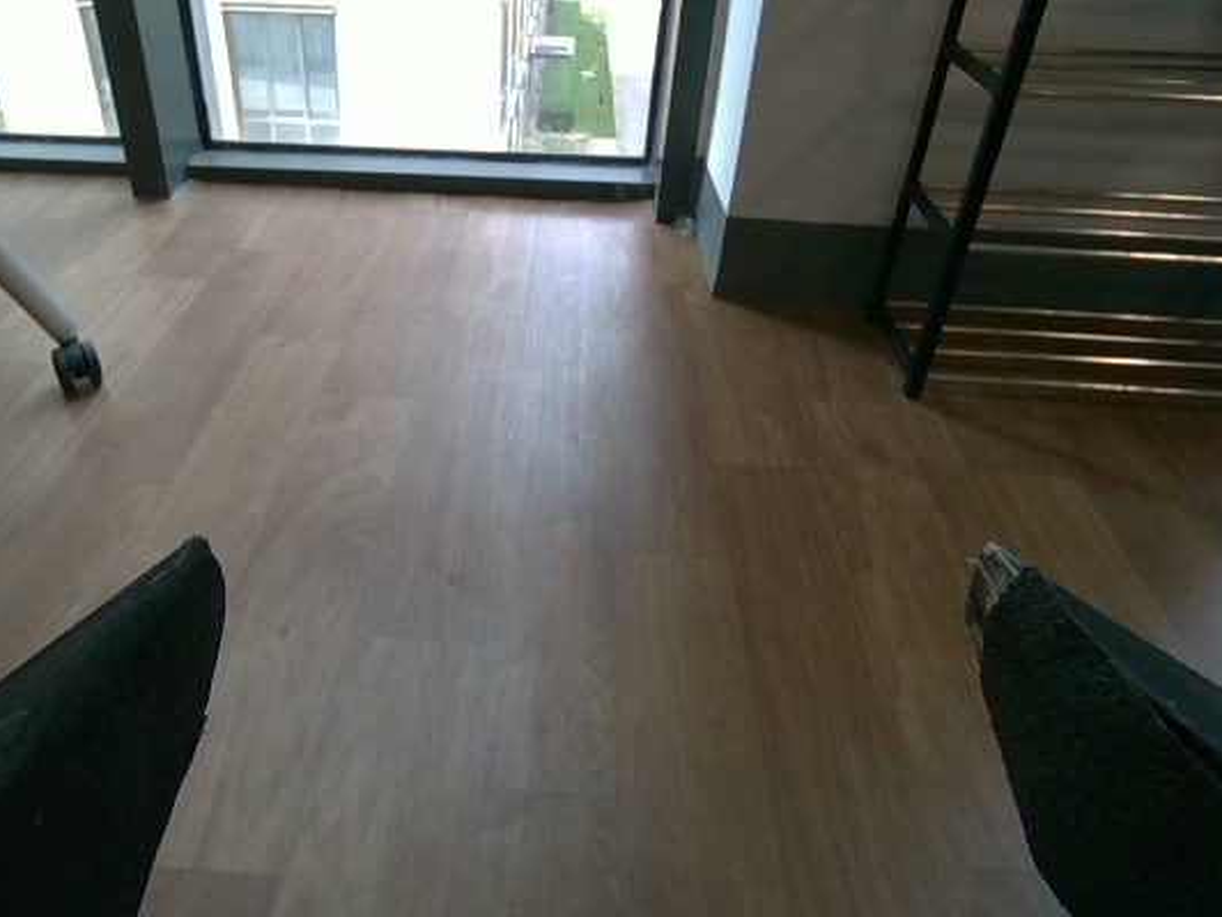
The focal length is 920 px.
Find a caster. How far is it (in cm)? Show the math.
Pixel: (76, 364)
Edges: (69, 340), (86, 393)
Size in pixels = sqrt((86 - 69)^2 + (393 - 340)^2) = 56 px
Actual size: about 6.0 cm
Depth = focal length * actual size / size in pixels = 920 * 6.0 / 56 = 98.6 cm
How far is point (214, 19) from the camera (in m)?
1.68
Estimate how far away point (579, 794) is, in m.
0.60
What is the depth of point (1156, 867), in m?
0.07
